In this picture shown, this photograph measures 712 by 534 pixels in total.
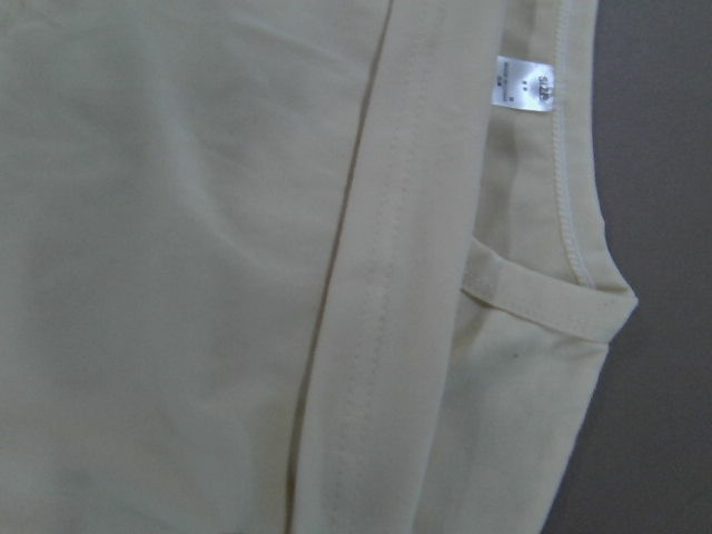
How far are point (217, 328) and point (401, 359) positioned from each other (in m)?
0.06

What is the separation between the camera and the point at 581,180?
194 mm

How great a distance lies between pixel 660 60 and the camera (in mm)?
210

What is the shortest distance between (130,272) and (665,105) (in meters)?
0.21

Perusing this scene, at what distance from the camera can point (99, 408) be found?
16.6 centimetres

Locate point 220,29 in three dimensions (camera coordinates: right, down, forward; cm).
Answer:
(-5.0, -8.6, 18.8)

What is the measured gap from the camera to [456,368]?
0.579ft

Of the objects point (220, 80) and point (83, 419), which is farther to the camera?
point (220, 80)

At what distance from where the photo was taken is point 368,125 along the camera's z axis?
0.19 m

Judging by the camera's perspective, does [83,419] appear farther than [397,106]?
No

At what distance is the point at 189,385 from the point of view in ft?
0.55

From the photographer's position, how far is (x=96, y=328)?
6.66 inches

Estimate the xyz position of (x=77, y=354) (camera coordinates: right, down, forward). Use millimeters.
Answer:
(-91, 29, 168)

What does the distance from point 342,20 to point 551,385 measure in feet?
0.50

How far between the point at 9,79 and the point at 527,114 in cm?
18.6

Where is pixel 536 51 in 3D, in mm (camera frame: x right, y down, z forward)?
(70, -84, 202)

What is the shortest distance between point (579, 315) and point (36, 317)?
18.2 centimetres

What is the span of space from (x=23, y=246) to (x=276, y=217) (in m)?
0.08

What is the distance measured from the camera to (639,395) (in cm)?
18.7

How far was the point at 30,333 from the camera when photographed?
16.7 centimetres
